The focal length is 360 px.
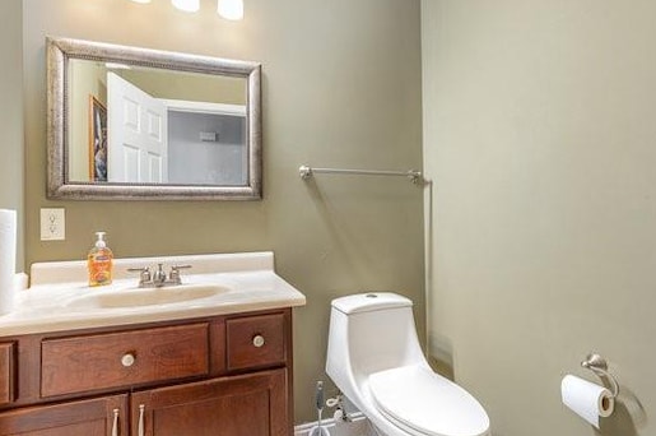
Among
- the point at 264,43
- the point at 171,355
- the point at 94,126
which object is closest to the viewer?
the point at 171,355

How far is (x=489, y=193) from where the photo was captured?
60.6 inches

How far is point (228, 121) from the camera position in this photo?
1.55m

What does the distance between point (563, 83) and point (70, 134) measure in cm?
177

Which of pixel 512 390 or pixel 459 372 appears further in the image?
pixel 459 372

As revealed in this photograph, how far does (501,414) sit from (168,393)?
130 centimetres

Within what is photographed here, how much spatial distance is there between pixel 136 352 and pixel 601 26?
1658mm

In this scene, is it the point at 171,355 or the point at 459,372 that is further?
the point at 459,372

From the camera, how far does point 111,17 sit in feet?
4.58

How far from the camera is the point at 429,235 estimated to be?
189 cm

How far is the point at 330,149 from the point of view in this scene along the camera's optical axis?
1732 millimetres

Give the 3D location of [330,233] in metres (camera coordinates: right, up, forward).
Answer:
(0.01, -0.08, 1.73)

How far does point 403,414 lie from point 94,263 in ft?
3.97

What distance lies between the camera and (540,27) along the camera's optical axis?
1.31 m

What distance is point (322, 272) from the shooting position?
1.72 meters

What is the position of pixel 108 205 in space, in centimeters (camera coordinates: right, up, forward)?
(-87, 5, 140)

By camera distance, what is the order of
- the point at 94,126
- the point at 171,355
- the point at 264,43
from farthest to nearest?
the point at 264,43 > the point at 94,126 > the point at 171,355

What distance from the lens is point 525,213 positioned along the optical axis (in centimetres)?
138

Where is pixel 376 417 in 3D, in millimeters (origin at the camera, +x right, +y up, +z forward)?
(170, -709, 1287)

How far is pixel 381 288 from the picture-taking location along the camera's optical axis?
1.84 metres

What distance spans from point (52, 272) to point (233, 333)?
79 cm

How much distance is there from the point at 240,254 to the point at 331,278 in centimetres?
46
